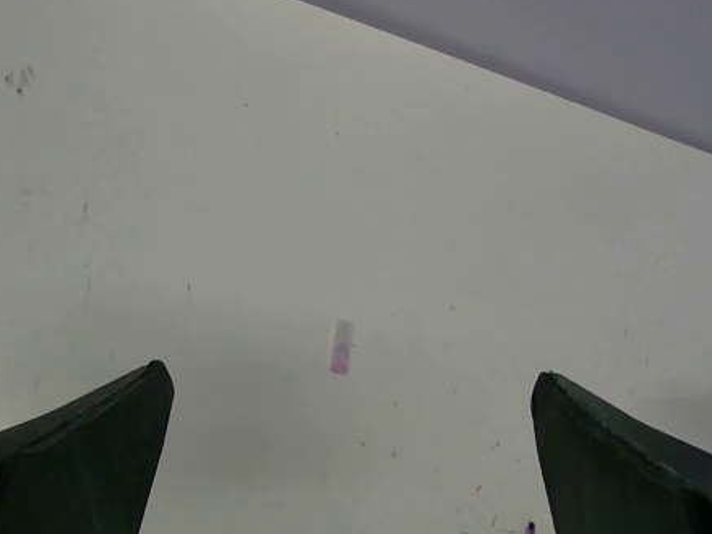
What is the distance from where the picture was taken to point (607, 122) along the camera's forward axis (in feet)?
2.565

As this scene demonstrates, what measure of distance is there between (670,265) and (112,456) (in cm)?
73.1

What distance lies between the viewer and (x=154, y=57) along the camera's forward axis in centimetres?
51.0

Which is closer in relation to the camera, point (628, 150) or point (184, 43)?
point (184, 43)

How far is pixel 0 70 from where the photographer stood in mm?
447

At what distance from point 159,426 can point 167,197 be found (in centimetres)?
34.3

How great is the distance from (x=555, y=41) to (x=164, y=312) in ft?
1.676

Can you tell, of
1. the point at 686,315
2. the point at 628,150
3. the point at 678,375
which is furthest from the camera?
the point at 628,150

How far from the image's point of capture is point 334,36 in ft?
2.024

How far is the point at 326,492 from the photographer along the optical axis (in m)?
0.424

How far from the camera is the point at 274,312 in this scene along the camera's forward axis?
18.26 inches

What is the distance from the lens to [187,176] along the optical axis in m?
0.479

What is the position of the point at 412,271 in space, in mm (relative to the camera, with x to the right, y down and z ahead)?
(48, 5, 539)

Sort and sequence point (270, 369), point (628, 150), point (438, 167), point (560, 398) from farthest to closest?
1. point (628, 150)
2. point (438, 167)
3. point (270, 369)
4. point (560, 398)

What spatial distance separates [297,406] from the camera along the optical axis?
44.0 centimetres

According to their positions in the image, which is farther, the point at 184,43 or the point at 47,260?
the point at 184,43

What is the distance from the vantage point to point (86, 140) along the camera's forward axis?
45.4cm

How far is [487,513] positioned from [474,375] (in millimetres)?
111

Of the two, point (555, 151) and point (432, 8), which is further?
point (555, 151)

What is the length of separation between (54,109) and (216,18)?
0.563 ft

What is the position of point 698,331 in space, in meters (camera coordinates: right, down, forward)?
(0.385, 0.073, 0.695)

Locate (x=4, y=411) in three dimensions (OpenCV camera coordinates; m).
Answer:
(-0.199, 0.082, 0.358)

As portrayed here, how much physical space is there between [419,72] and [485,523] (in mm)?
434
